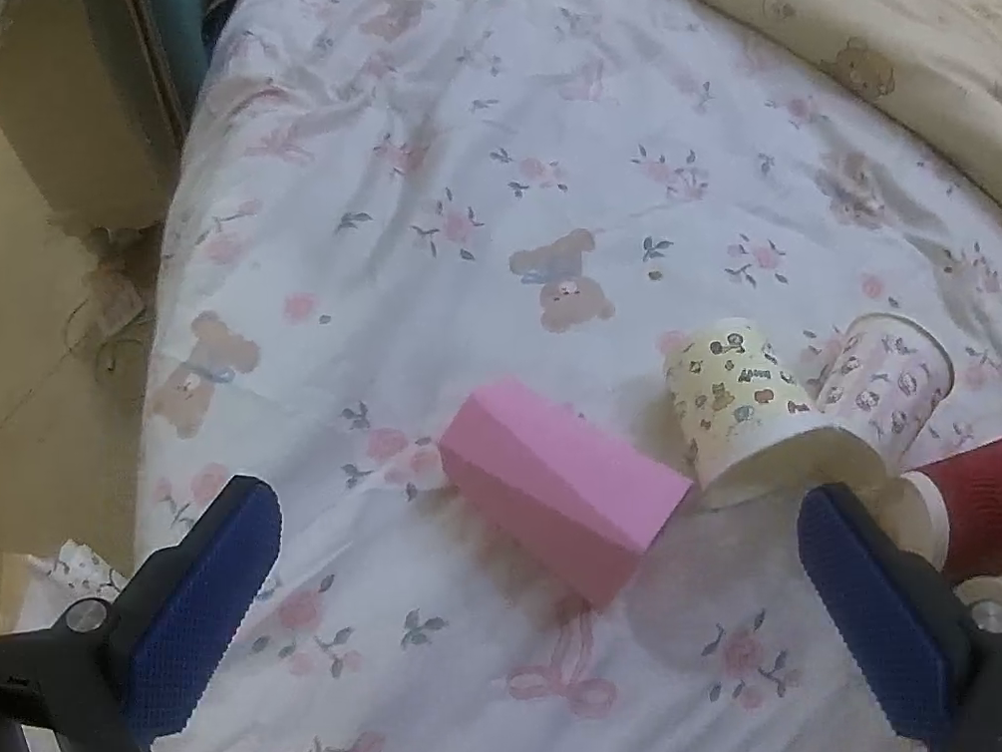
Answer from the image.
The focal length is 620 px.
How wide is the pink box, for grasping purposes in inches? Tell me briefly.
2.2 inches wide.
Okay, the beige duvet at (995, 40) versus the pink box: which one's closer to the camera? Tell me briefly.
The pink box is closest.
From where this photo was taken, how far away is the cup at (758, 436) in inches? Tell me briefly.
9.2 inches or so.
